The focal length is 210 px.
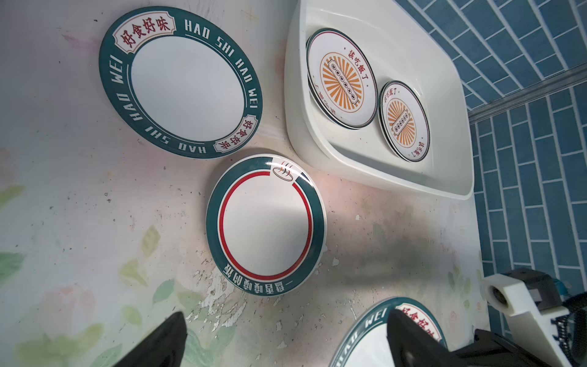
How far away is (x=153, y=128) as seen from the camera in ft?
0.768

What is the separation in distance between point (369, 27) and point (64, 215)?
0.556 metres

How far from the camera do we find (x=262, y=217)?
0.294 meters

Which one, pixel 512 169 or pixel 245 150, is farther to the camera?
pixel 512 169

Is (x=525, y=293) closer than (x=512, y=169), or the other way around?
(x=525, y=293)

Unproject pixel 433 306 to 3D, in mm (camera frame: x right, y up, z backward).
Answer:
(338, -226, -469)

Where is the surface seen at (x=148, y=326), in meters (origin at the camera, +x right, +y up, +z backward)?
(-0.144, -0.123, -0.216)

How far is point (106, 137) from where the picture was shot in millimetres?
220

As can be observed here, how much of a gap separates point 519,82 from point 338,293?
0.814m

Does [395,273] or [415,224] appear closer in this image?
[395,273]

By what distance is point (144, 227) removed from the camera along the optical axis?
0.742ft

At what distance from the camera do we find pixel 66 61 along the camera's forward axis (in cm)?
21.3

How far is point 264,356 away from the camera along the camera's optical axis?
269mm

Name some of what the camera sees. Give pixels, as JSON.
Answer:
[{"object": "red ring", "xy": [265, 223]}]

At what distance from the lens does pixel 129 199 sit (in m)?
0.223

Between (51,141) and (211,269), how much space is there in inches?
7.79

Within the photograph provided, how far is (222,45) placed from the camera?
0.943 ft

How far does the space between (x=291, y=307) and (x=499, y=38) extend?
737 mm
